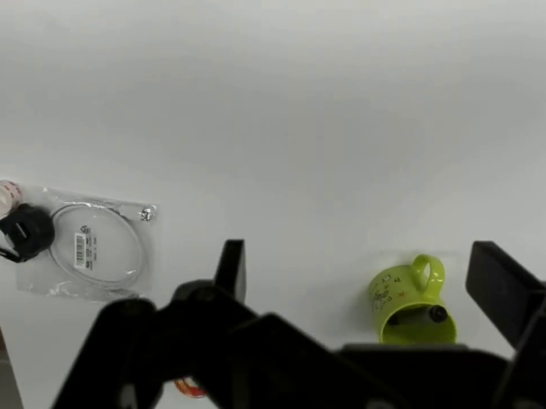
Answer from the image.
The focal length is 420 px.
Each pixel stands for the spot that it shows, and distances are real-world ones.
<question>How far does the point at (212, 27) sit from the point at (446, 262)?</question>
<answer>about 405 mm</answer>
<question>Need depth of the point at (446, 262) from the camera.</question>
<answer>about 535 mm</answer>
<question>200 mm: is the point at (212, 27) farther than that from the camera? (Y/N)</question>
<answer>Y</answer>
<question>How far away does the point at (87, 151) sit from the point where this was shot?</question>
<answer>about 527 mm</answer>
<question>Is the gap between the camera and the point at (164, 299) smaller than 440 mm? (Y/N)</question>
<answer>N</answer>
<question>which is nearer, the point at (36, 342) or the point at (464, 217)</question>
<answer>the point at (464, 217)</answer>
